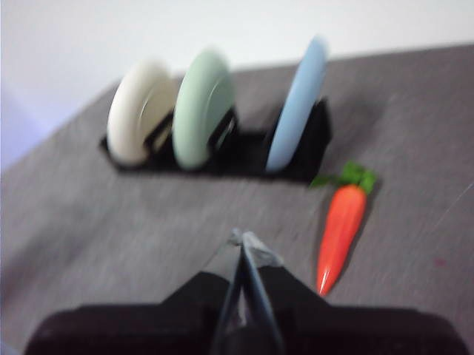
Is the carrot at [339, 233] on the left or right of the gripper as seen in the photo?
My answer: right.

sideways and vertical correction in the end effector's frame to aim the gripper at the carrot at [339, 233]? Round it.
Move the gripper 11 cm right and 13 cm down.

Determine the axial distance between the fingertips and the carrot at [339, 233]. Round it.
Roughly 22 cm ahead of the tips.

